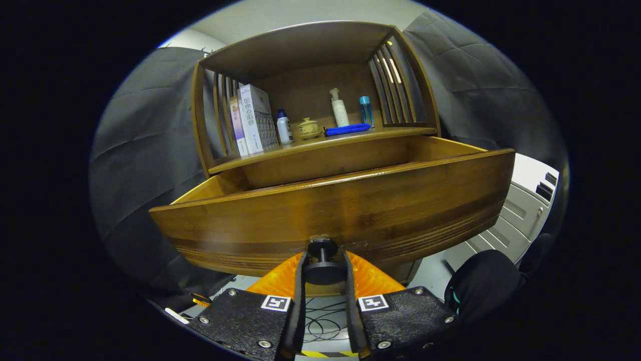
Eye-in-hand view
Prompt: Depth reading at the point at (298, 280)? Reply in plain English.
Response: About 0.09 m.

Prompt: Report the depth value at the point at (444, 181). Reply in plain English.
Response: The depth is 0.12 m.

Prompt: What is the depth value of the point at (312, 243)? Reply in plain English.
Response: I'd estimate 0.14 m.

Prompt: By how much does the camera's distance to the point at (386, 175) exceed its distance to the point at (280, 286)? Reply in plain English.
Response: Roughly 0.04 m farther from the camera.

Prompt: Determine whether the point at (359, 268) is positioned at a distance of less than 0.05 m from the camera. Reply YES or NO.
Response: NO.

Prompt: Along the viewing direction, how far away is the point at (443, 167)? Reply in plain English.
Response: 0.11 m from the camera.

